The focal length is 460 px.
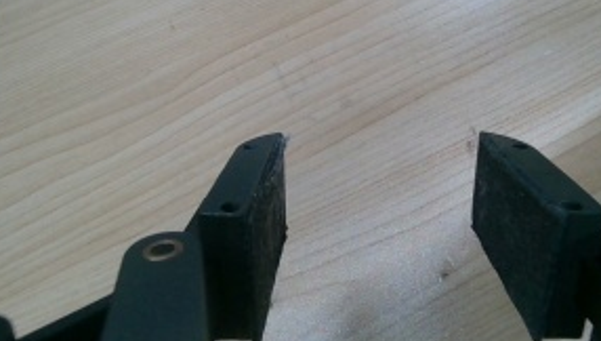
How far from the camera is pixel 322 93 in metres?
0.197

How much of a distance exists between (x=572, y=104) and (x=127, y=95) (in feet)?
0.650

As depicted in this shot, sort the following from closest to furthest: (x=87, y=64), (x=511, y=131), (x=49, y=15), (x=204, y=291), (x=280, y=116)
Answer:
1. (x=204, y=291)
2. (x=511, y=131)
3. (x=280, y=116)
4. (x=87, y=64)
5. (x=49, y=15)

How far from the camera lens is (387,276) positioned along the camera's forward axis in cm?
15.2

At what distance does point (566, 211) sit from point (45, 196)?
206mm

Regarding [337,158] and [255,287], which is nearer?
[255,287]

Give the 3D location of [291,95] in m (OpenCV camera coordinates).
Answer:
(-0.004, -0.033, 0.201)

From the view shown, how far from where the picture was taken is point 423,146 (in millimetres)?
172

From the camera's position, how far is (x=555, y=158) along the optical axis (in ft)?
0.510

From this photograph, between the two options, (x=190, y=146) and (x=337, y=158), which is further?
(x=190, y=146)

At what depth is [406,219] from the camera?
0.523ft

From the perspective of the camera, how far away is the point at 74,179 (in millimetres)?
208

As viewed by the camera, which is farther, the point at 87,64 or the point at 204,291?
the point at 87,64

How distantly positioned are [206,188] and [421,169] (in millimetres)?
84

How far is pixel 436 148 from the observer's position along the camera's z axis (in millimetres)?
170

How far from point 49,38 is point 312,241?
20.6cm

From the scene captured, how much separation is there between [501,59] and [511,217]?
116 mm

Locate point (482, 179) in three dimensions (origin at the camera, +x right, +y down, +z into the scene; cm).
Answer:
(4.6, 0.2, 11.1)

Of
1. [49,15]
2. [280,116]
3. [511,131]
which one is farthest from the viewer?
[49,15]

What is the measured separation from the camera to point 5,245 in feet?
0.655

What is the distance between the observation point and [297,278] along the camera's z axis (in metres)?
0.160

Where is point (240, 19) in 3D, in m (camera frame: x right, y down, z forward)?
(-0.031, -0.078, 0.235)

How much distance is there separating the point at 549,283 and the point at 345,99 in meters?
0.129
